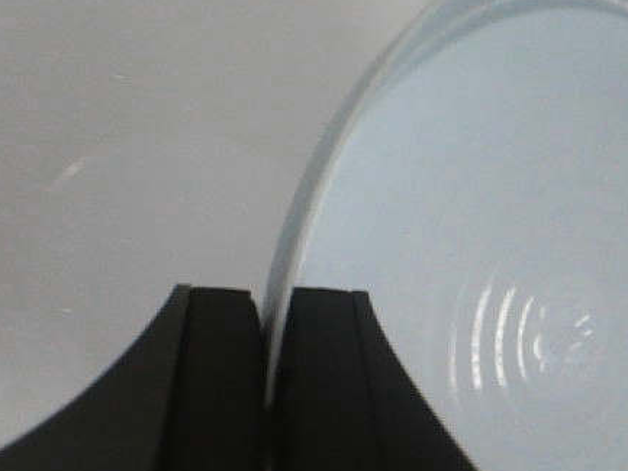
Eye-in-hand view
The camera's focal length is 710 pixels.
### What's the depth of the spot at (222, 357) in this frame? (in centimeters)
Somewhere near 9.8 centimeters.

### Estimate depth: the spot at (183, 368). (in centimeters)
About 9.4 centimeters.

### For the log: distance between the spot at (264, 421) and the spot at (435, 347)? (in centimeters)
Close to 7.2 centimeters.

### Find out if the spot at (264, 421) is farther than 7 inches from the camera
No.

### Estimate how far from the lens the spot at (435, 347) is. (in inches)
The depth is 6.0 inches.

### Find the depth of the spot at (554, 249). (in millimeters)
Approximately 164 millimeters.

